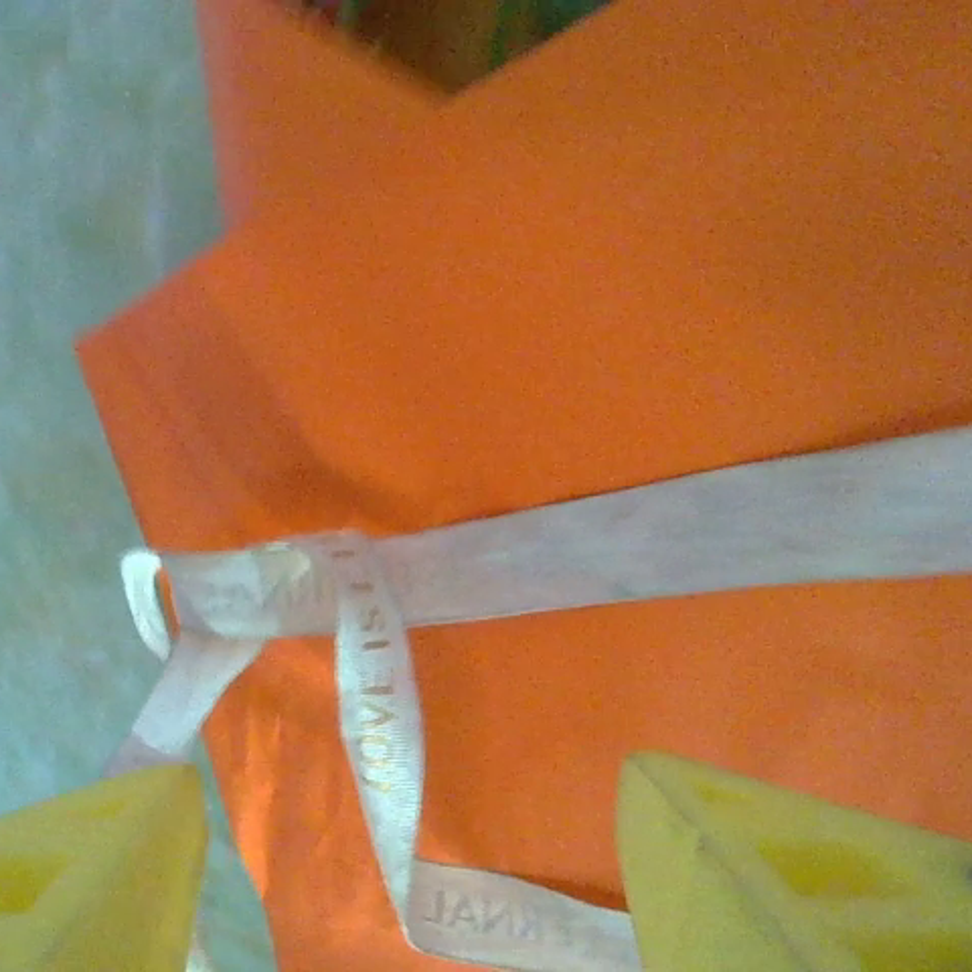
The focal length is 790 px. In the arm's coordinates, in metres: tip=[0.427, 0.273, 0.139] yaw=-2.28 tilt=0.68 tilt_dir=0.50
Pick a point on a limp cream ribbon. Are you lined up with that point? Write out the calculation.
Limp cream ribbon: at (946, 501)
Going straight down, the gripper lands at: (685, 573)
Error right in the picture ≈ 0.046 m
Error up in the picture ≈ 0.021 m
Picture right, in the arm's axes = (cos(yaw), sin(yaw)) = (cos(-2.28), sin(-2.28)) = (-0.651, -0.759)
Picture up, in the arm's axes = (-sin(yaw), cos(yaw)) = (0.759, -0.651)
Move = error right · picture right + error up · picture up = 0.046 · (-0.651, -0.759) + 0.021 · (0.759, -0.651) = (-0.014, -0.049) m
Goal = tip + move = (0.427, 0.273) + (-0.014, -0.049) = (0.413, 0.224) m
Distance to move = √((-0.014)² + (-0.049)²) = 0.051 m
Lined up (within 0.02 m)? 0.051 ≥ 0.02, so no
